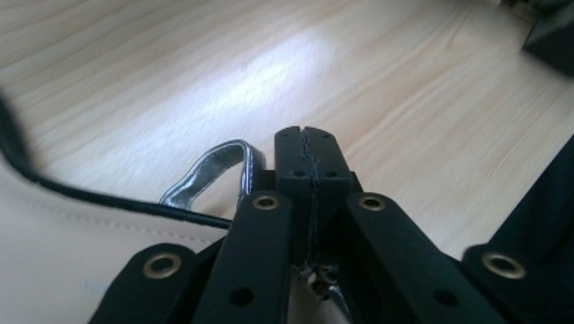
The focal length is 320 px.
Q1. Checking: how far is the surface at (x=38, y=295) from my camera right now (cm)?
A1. 11.2 cm.

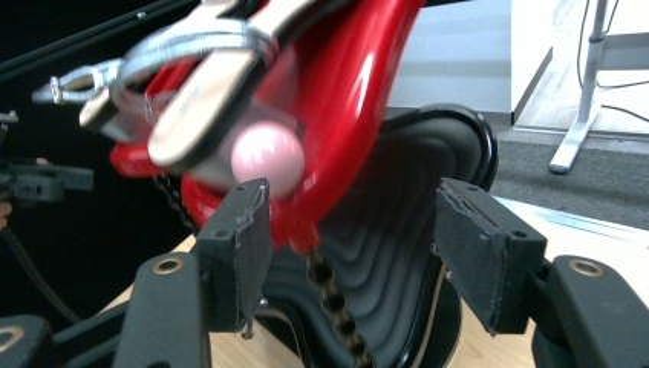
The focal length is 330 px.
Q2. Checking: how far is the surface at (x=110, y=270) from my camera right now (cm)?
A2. 107.8 cm.

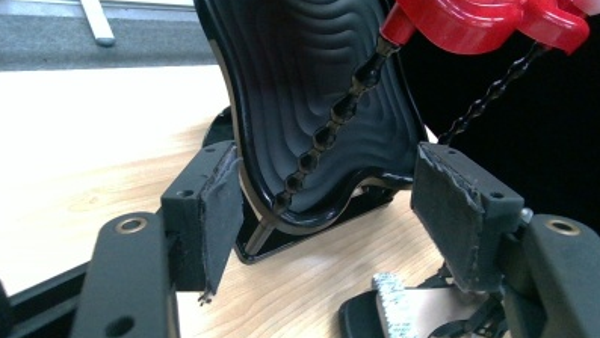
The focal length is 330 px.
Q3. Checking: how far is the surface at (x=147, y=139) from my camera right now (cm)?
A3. 41.8 cm.

